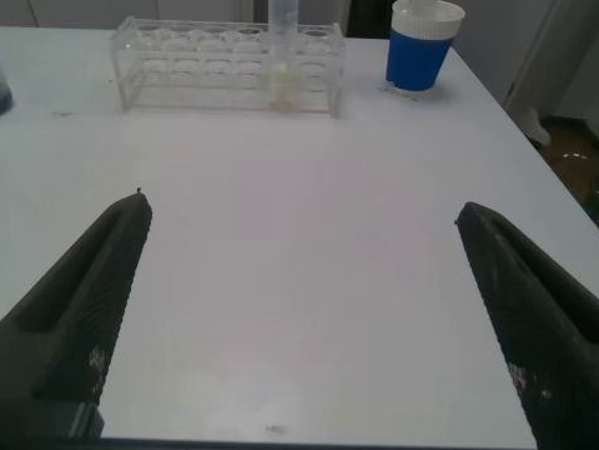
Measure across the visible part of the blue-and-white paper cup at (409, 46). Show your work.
Physical span ≈ 6.4 cm
Edges: (389, 44), (447, 50)
Span in the image = √((447 - 389)² + (50 - 44)²) = 58 px
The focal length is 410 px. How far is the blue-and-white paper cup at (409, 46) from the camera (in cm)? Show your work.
Distance from the camera = focal length · physical span / span in the image = 410 · 6.4 / 58 = 45.2 cm
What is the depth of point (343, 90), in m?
0.487
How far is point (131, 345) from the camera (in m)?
0.245
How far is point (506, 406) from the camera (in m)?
0.224
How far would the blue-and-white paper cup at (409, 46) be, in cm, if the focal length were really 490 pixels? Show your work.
Distance from the camera = focal length · physical span / span in the image = 490 · 6.4 / 58 = 54.1 cm
